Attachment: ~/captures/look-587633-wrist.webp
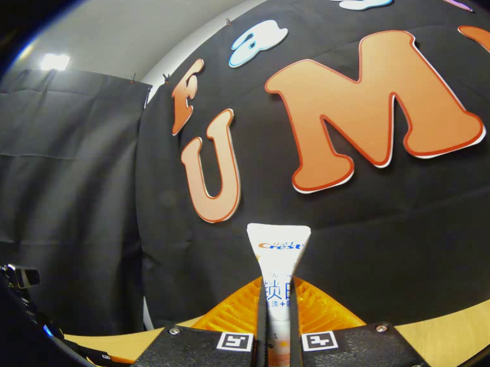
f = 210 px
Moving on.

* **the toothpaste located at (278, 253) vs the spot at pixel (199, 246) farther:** spot at pixel (199, 246)
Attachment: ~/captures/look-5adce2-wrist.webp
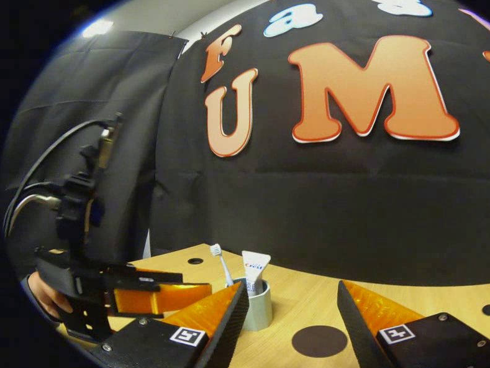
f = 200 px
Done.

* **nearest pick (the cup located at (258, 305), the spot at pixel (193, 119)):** cup located at (258, 305)
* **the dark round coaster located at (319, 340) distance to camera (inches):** 8
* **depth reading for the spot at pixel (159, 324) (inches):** 3
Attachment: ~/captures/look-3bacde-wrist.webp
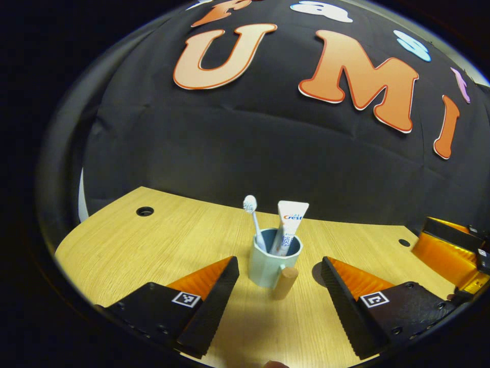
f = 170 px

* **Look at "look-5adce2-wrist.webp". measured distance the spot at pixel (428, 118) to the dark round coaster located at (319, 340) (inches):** 19
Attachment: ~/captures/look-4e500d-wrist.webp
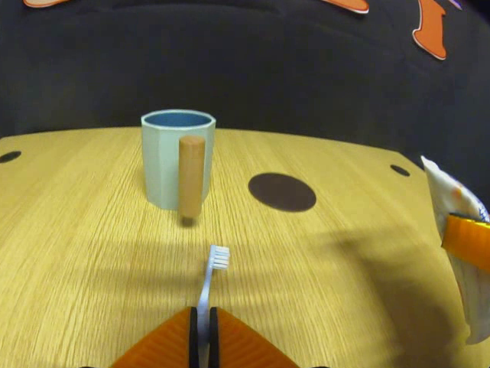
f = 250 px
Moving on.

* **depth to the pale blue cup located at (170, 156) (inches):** 9
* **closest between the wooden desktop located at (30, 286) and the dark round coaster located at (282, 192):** wooden desktop
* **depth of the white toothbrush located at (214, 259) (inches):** 8
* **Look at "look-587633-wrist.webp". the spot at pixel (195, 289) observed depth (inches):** 24
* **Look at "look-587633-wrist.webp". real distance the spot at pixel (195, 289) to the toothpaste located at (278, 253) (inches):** 24
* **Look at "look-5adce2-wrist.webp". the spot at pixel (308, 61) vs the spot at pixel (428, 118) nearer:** spot at pixel (428, 118)
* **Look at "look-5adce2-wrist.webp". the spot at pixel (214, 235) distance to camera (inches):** 29
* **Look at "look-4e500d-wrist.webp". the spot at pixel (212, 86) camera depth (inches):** 18
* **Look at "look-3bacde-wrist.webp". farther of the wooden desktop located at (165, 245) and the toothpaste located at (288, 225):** wooden desktop
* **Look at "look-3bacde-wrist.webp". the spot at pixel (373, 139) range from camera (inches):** 13
